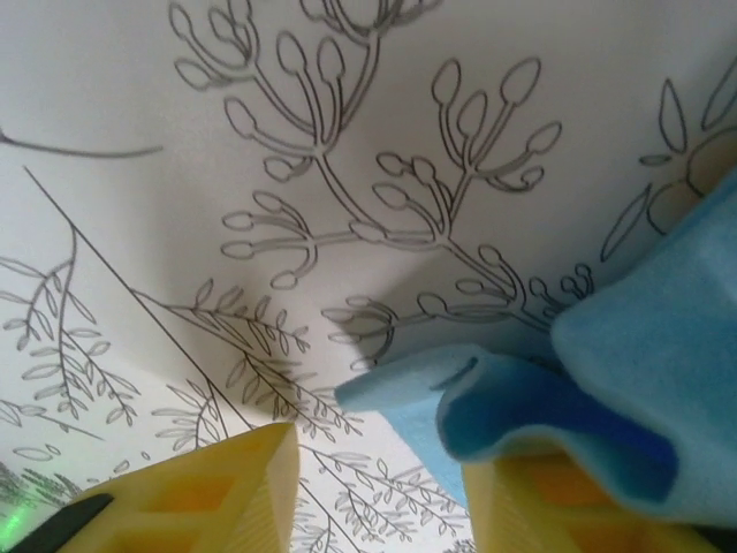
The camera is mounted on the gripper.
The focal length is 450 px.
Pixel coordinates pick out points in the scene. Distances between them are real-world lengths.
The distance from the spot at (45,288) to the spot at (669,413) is one hundred four millimetres.
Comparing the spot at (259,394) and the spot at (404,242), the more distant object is the spot at (259,394).
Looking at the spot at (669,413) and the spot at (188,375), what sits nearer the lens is the spot at (669,413).
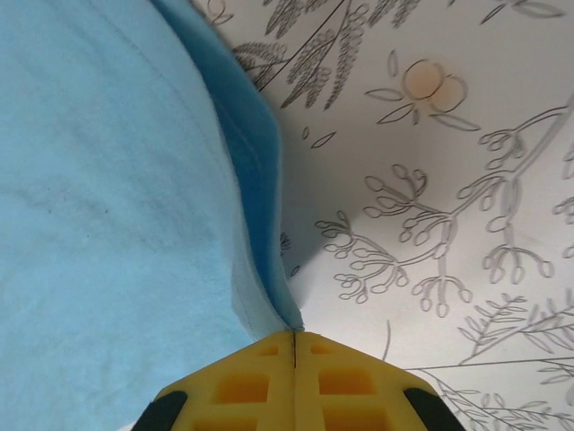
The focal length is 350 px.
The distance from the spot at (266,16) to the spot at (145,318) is one hundred thirty-eight millimetres.
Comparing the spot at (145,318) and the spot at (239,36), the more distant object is the spot at (145,318).
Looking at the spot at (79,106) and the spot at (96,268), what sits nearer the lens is the spot at (79,106).
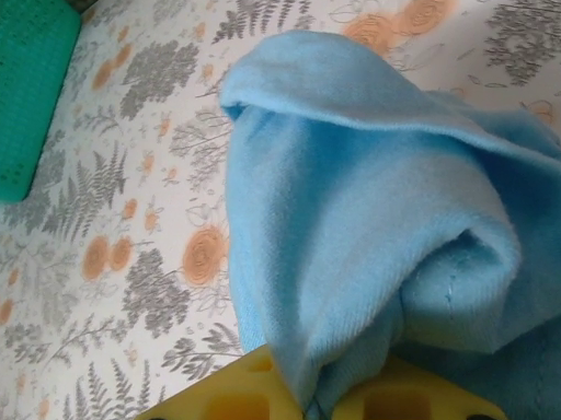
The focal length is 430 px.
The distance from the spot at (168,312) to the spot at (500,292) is two hundred sixty-nine millimetres.
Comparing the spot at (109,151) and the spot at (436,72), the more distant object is the spot at (109,151).
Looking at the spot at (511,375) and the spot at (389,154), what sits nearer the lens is the spot at (389,154).
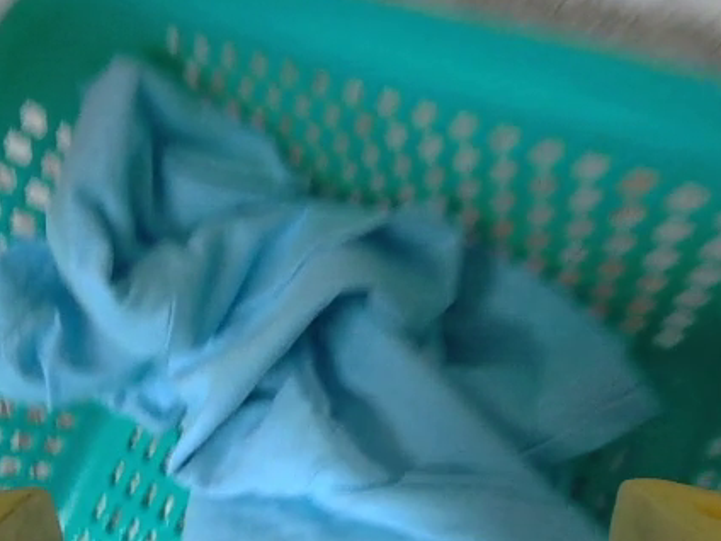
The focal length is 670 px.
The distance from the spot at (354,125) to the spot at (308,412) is seventy-nine millimetres.
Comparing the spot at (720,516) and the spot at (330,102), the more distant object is the spot at (330,102).
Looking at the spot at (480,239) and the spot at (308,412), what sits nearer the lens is the spot at (308,412).
